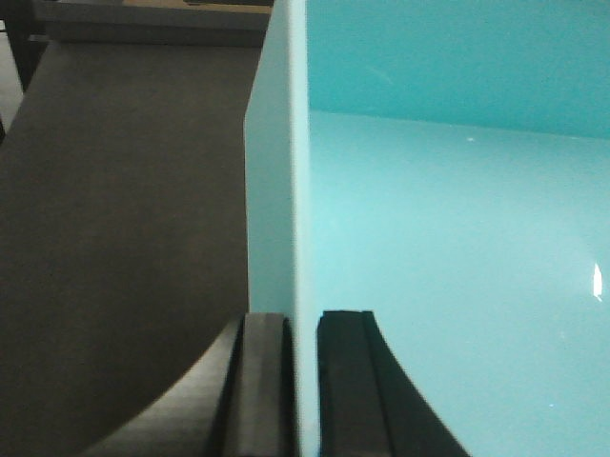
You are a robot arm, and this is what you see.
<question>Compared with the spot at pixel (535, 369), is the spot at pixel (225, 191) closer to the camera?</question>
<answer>no</answer>
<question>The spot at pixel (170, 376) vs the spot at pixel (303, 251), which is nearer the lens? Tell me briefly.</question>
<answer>Going with the spot at pixel (303, 251).</answer>
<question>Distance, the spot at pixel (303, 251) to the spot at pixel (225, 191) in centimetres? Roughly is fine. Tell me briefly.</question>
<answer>It comes to 60 cm.</answer>
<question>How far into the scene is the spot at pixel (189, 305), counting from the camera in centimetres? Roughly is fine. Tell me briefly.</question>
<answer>Roughly 55 cm from the viewpoint.</answer>
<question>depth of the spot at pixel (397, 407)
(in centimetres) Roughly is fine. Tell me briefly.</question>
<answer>About 8 cm from the camera.</answer>
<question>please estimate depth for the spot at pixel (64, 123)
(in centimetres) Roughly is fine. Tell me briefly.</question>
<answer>About 76 cm.</answer>
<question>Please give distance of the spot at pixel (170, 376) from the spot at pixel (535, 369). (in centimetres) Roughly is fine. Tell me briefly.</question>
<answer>Just about 37 cm.</answer>
